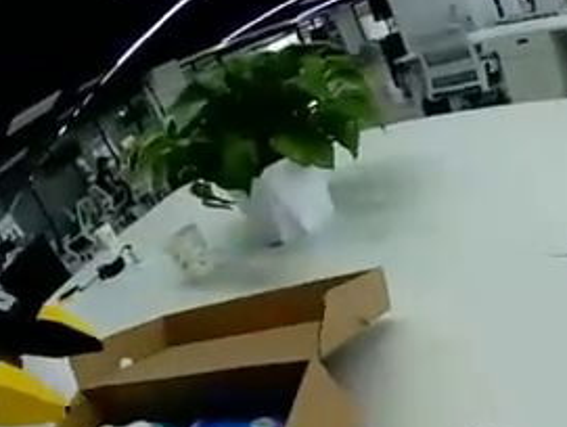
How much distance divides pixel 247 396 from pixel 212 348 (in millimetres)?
139

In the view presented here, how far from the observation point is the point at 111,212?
557.0 centimetres

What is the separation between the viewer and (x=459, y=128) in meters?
0.881

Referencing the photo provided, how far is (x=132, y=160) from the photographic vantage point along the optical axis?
0.665 m

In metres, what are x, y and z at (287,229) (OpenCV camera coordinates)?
(0.007, 0.025, 0.695)

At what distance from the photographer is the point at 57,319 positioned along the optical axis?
0.252m

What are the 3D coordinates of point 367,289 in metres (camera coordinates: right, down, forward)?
(0.065, 0.060, 0.337)

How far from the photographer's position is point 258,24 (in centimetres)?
625.3

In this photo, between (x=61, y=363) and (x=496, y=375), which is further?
(x=61, y=363)

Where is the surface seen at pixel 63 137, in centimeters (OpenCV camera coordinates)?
(-329.2, -126.6, 596.6)

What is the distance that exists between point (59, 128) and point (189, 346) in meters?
6.521

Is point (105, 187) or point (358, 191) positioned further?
point (105, 187)

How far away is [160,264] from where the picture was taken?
0.982 meters

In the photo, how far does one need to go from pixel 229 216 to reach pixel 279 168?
0.415 metres

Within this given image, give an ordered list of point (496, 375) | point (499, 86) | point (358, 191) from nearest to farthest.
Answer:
point (496, 375), point (358, 191), point (499, 86)

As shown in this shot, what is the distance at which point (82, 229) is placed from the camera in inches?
198.97

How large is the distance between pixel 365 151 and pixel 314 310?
647 mm

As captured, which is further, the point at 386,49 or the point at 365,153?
the point at 386,49

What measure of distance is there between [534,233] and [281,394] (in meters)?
0.319

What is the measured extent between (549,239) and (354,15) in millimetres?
5979

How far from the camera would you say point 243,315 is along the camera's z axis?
0.473 meters

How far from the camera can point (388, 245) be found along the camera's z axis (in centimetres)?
54.3

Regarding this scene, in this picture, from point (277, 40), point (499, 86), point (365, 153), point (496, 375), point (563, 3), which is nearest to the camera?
point (496, 375)
